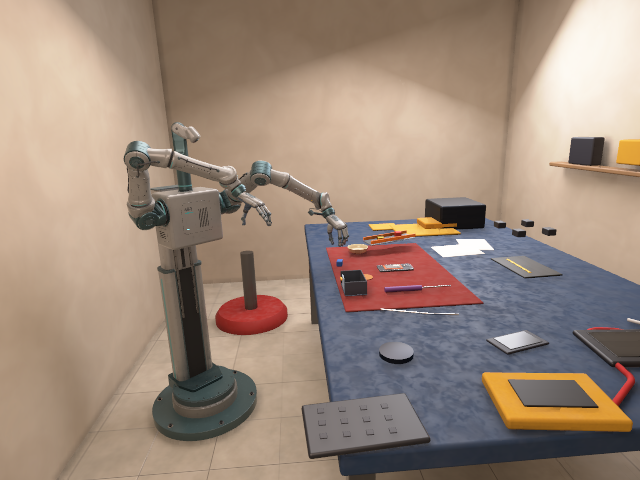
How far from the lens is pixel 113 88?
8.118ft

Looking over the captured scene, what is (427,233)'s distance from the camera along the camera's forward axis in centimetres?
247.3

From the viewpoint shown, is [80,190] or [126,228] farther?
[126,228]

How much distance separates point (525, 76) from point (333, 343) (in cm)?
326.0

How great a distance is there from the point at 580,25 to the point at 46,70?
3247 millimetres

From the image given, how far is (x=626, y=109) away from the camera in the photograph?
242.2cm

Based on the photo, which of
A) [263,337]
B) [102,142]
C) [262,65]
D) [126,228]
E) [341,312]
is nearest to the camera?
[341,312]

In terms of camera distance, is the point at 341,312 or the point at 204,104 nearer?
the point at 341,312

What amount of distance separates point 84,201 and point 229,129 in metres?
1.75

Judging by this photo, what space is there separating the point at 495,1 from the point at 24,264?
3915mm

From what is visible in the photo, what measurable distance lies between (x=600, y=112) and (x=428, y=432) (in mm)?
2679

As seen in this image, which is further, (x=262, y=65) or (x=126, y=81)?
(x=262, y=65)

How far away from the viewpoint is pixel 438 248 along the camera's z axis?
7.216 ft

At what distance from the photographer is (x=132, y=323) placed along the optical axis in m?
2.58

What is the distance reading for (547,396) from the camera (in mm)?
926

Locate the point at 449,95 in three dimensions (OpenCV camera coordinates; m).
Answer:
(1.172, -1.308, 3.636)

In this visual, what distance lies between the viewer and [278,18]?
3.38 metres

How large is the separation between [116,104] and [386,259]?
1.92 m

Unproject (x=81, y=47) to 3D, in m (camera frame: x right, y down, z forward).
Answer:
(-1.254, -1.012, 2.112)

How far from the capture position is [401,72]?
3.56 meters

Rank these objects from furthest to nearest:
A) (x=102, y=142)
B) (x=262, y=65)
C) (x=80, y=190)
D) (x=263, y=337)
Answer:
(x=262, y=65)
(x=263, y=337)
(x=102, y=142)
(x=80, y=190)

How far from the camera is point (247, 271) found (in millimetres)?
3018

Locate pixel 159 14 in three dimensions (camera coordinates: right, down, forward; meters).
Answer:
(-1.320, -1.855, 3.305)
